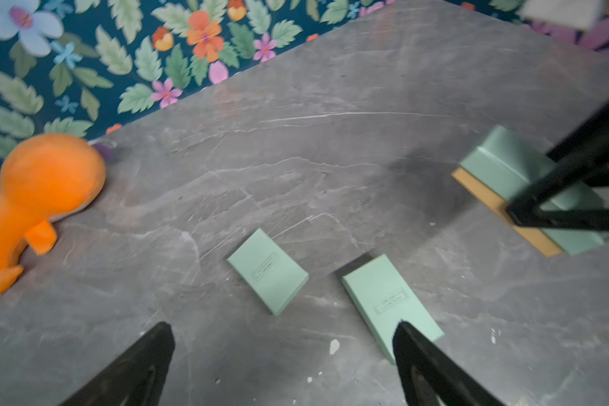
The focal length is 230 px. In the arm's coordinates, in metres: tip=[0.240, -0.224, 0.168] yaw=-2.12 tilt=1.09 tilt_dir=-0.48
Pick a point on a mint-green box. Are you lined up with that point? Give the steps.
Mint-green box: at (386, 302)
Spot straight below the gripper: (307, 357)
Offset right in the image: about 0.078 m
Offset up in the image: about 0.039 m
Image right, in the arm's axes = (cos(yaw), sin(yaw)) = (cos(-2.12), sin(-2.12)) = (-0.522, -0.853)
Image up, in the arm's axes = (-sin(yaw), cos(yaw)) = (0.853, -0.522)
Move = offset right * image right + offset up * image up = 0.078 * (-0.522, -0.853) + 0.039 * (0.853, -0.522) = (-0.007, -0.087) m
Target = tip + move = (0.240, -0.224) + (-0.007, -0.087) = (0.233, -0.311) m
Distance to move = sqrt((-0.007)^2 + (-0.087)^2) = 0.087 m
Lined up (within 0.02 m)? 0.087 >= 0.02, so no
